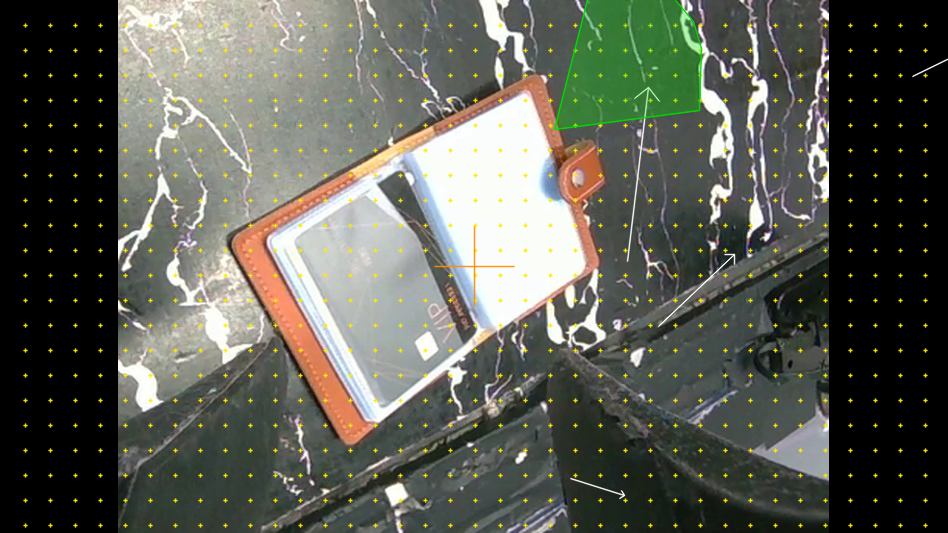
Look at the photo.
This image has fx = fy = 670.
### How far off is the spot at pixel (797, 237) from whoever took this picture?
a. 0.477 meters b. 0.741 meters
a.

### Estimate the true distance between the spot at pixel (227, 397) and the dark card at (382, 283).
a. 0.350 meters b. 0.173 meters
b.

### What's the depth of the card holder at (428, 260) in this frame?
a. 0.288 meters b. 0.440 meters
a.

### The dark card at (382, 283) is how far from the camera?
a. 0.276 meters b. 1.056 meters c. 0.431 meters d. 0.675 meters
a.

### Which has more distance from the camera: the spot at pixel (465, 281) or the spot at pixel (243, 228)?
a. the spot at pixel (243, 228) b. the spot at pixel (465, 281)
b.

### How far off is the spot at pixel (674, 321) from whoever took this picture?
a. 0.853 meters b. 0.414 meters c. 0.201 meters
b.

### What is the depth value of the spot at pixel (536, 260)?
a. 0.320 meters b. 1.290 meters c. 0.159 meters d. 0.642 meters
a.

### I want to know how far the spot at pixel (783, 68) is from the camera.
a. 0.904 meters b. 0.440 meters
b.

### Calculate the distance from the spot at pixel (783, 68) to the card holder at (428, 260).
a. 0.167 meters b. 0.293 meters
b.

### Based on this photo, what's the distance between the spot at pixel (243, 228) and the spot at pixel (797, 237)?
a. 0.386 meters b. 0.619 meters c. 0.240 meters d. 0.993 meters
a.

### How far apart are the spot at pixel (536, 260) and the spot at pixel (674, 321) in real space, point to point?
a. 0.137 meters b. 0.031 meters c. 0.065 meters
a.

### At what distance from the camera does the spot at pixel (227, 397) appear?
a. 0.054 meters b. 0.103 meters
b.

